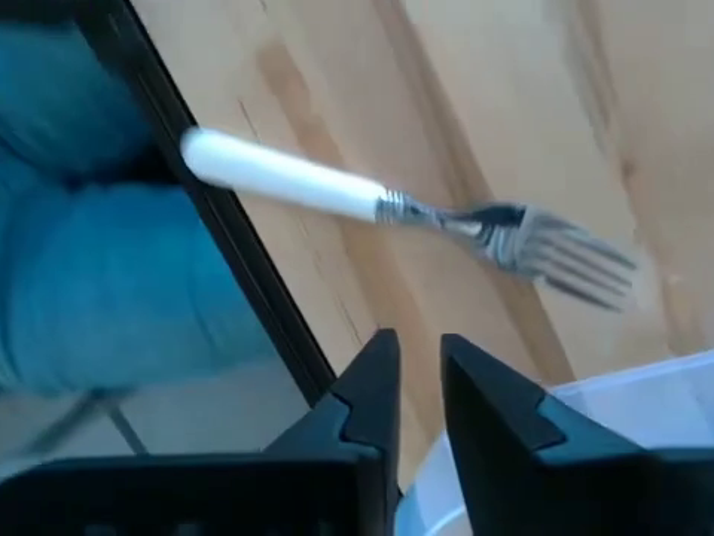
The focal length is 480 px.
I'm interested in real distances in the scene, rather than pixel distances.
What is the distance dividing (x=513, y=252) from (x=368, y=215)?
0.176 feet

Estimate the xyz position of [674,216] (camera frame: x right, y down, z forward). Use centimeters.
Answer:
(9.8, -1.6, 14.3)

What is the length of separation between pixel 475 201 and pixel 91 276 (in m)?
0.423

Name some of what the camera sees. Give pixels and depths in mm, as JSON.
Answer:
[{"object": "white-handled fork", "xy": [390, 204], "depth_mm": 174}]

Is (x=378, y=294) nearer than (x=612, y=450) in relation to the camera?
No

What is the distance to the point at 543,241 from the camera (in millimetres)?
161

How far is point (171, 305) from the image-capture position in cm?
46.5

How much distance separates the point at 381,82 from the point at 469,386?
0.390 feet

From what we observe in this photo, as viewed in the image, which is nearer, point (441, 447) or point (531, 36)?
point (531, 36)

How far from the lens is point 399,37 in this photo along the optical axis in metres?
0.157

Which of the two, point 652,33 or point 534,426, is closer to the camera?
point 534,426

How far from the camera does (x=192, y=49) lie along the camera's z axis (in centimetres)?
18.7

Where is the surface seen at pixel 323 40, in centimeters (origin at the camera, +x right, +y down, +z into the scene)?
(-1.1, -7.8, 16.7)

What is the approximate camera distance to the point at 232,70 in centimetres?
18.3

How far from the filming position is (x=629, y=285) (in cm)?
15.5

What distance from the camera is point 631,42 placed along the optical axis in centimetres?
13.3

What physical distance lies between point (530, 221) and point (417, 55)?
0.217 ft

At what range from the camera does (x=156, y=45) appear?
191mm
